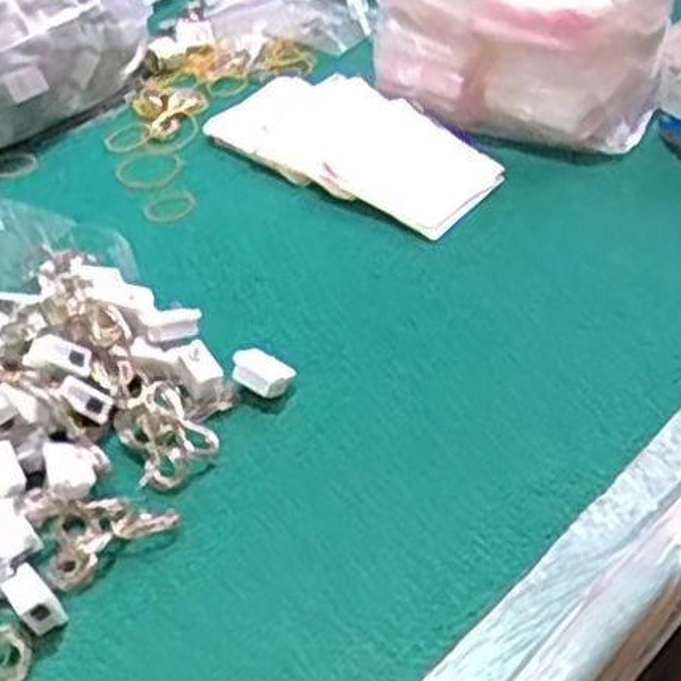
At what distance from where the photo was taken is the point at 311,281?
566 mm

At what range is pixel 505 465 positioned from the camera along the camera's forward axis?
1.481 feet

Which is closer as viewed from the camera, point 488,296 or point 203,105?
point 488,296

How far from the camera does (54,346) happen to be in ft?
1.611

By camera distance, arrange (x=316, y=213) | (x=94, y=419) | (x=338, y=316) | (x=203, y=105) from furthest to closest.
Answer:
(x=203, y=105) > (x=316, y=213) > (x=338, y=316) > (x=94, y=419)

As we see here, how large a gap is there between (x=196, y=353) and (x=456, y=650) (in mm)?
199

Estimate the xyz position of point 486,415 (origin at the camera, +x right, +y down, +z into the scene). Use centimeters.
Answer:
(7.0, 3.6, 47.3)

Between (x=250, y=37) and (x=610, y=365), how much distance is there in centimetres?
46.1

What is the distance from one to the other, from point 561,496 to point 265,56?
0.467 meters

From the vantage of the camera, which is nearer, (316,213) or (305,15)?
(316,213)

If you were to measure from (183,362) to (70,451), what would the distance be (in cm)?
6.9

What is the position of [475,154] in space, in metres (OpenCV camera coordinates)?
(0.086, -0.118, 0.621)

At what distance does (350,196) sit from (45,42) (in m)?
0.253

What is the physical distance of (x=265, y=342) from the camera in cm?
53.4

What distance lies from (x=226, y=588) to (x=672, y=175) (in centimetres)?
36.4

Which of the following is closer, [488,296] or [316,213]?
[488,296]

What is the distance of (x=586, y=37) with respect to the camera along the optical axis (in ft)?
1.932

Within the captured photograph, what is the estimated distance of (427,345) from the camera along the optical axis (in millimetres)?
515

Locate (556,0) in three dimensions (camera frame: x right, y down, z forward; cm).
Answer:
(13.0, -20.5, 58.5)

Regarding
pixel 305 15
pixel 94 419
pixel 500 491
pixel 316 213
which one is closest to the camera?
pixel 500 491

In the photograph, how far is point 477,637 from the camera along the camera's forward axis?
391 millimetres

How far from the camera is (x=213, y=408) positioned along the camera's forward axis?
1.618 ft

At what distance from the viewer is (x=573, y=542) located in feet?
1.366
